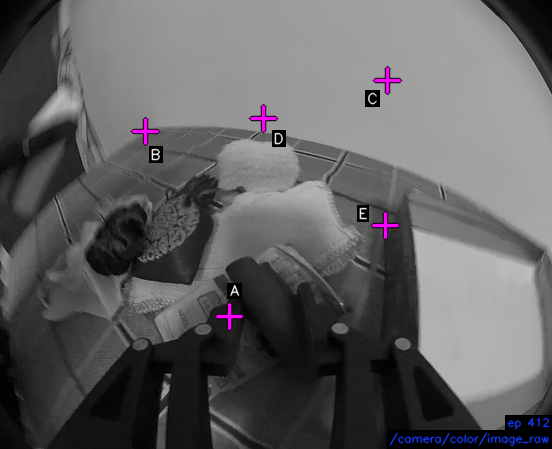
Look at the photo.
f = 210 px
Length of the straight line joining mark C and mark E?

7.7 inches

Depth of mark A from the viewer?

3.4 inches

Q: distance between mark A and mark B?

26.6 inches

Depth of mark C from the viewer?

7.4 inches

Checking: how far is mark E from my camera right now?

9.1 inches

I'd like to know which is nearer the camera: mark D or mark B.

mark D

